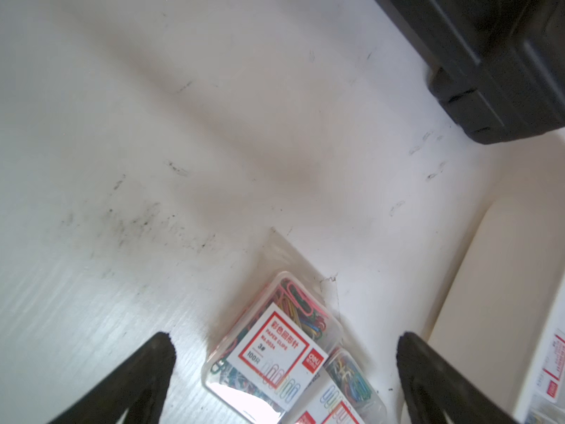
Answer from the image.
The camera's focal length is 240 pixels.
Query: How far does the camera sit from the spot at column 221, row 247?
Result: 143 millimetres
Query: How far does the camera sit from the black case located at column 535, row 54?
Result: 125 millimetres
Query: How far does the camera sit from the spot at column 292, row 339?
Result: 129 millimetres
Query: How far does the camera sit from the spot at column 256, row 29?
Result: 147 millimetres
